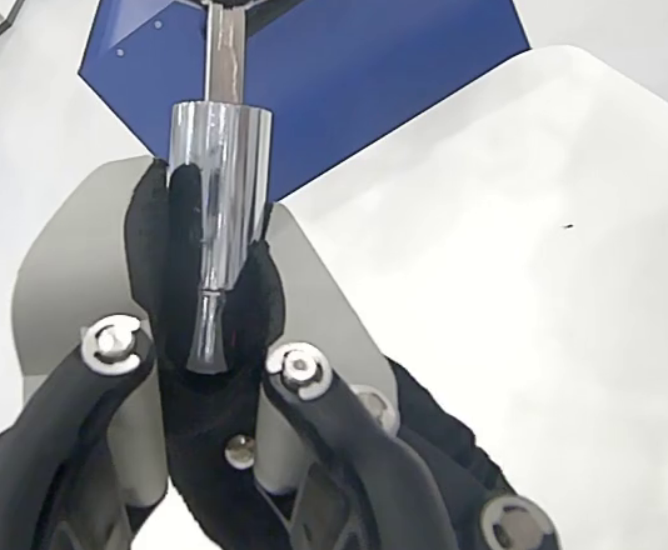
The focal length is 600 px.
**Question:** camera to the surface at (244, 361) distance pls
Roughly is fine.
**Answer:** 4 in

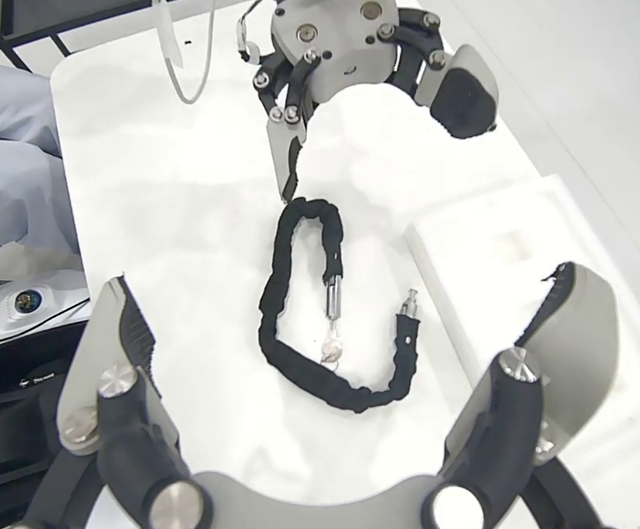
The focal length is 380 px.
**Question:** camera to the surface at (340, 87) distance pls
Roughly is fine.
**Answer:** 9 in

